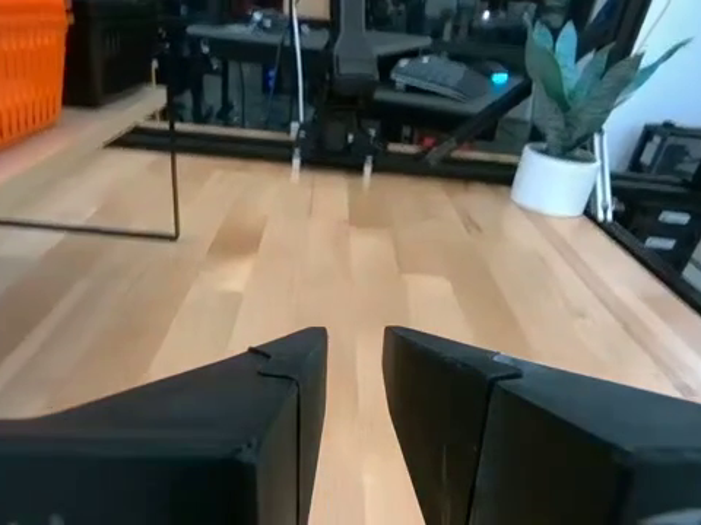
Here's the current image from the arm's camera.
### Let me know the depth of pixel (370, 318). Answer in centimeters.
39.2

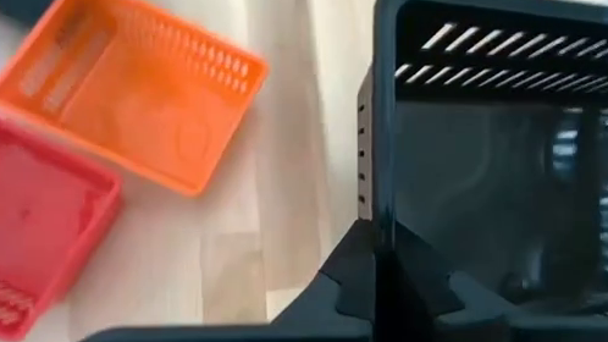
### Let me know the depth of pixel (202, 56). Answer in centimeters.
31.8

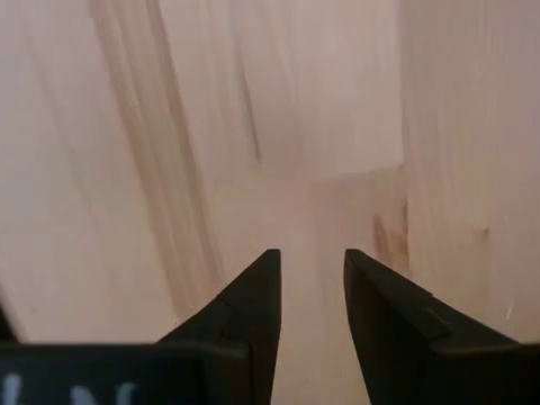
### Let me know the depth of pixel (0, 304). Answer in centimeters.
15.7

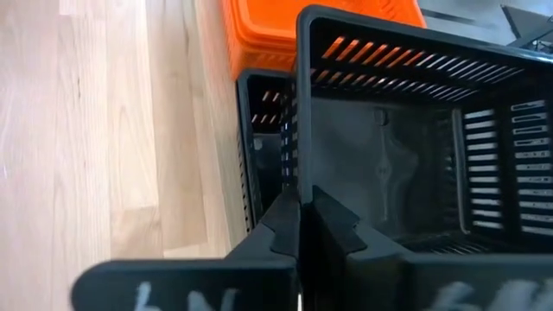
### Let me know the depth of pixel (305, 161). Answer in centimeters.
10.0

